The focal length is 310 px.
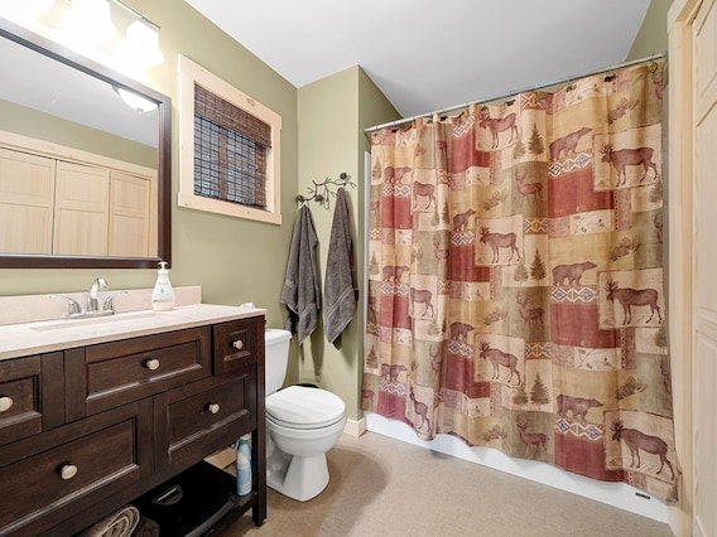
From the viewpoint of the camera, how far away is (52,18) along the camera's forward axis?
110 cm

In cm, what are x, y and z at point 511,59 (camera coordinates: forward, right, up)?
(208, 99, 136)

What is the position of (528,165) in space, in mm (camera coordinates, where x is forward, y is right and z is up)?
(1680, 884, 542)

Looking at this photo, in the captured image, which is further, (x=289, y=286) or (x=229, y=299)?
(x=289, y=286)

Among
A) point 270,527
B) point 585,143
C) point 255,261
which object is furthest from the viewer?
point 255,261

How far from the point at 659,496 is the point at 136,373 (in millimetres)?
2122

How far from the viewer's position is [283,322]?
2142 millimetres

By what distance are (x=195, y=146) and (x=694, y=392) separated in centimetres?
250

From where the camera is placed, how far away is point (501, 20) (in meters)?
1.74

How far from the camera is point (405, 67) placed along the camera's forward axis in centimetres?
213

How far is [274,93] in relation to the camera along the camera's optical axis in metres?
2.08

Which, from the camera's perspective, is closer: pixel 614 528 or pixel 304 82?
pixel 614 528

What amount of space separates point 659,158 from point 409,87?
5.23ft

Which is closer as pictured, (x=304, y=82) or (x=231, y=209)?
(x=231, y=209)

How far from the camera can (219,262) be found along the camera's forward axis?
5.56ft

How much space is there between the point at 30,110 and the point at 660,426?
2.81 m

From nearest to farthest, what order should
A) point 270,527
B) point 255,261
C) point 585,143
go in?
point 270,527, point 585,143, point 255,261

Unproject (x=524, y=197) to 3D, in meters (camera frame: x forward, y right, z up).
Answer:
(1.69, 0.87, 0.38)

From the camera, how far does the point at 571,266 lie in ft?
5.24

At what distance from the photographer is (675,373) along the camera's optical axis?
1386 millimetres

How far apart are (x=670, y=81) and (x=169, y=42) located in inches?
89.6

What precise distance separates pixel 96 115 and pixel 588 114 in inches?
87.5

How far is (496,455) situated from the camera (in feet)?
5.89
